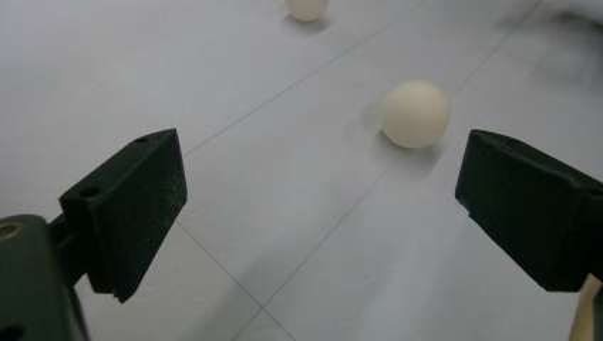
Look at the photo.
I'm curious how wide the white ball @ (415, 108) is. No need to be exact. About 4 cm
